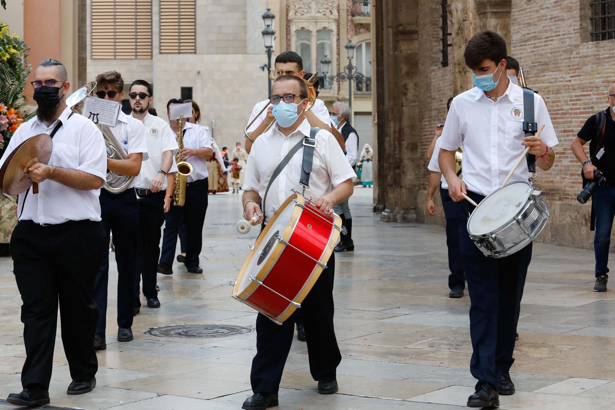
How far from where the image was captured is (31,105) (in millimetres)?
15158

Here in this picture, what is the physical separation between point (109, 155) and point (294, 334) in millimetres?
2139

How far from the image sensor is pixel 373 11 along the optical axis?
23.2 metres

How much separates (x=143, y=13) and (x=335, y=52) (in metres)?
10.3

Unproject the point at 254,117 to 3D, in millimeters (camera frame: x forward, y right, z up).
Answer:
(7492, -414, 678)

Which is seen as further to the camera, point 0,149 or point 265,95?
point 265,95

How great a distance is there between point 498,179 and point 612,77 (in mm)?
9121

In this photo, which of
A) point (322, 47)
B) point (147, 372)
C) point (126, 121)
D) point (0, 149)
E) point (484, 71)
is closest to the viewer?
point (484, 71)

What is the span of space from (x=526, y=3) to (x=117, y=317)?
10.3 meters

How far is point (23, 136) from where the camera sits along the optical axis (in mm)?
5838

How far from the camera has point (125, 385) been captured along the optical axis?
6113 millimetres

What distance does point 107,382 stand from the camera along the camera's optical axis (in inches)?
244

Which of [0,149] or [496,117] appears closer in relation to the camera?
[496,117]

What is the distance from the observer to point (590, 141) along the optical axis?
10058 mm

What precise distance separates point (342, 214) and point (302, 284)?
7.50m

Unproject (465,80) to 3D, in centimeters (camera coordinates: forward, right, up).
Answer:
(1613, 265, 208)

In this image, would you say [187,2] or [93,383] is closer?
[93,383]

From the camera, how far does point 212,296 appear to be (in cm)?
1008

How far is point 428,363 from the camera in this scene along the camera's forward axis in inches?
260

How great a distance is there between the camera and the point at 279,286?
207 inches

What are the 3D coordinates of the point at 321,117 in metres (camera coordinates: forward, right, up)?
(7.40, 0.11, 0.67)

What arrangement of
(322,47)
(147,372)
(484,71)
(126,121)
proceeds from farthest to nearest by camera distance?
(322,47) > (126,121) > (147,372) > (484,71)

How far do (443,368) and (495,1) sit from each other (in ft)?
35.9
